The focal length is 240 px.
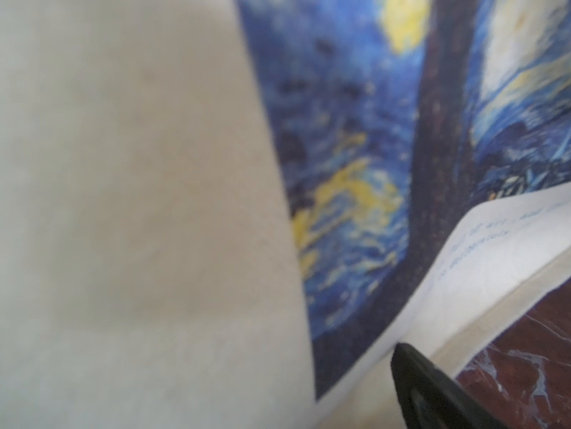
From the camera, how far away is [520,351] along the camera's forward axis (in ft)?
0.580

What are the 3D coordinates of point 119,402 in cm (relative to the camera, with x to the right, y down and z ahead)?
(-4.3, 4.5, 5.9)

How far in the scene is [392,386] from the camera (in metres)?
0.117

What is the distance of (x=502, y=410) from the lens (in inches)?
6.03

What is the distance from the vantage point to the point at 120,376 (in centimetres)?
5.8

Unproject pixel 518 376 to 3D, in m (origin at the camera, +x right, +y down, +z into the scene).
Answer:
(0.153, 0.100, 0.167)

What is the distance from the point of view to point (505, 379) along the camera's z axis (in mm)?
164

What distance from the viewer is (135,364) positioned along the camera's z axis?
60 millimetres

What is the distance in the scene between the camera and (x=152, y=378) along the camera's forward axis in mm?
63

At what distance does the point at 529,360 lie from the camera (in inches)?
6.86

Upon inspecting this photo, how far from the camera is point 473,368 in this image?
16.4 cm

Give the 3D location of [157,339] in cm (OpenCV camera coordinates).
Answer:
(-3.4, 3.1, 6.2)

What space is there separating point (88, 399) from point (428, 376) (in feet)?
0.309
